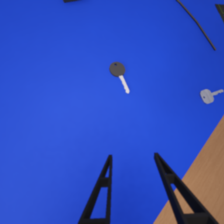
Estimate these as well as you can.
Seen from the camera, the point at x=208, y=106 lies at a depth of 8.7 inches.
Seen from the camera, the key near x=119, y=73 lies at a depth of 7.9 inches.
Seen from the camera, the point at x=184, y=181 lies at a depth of 38.5 inches.
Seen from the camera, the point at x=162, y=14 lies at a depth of 10.2 inches.
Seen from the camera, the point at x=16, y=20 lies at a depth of 7.7 inches.
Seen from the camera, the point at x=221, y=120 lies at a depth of 46.9 inches.
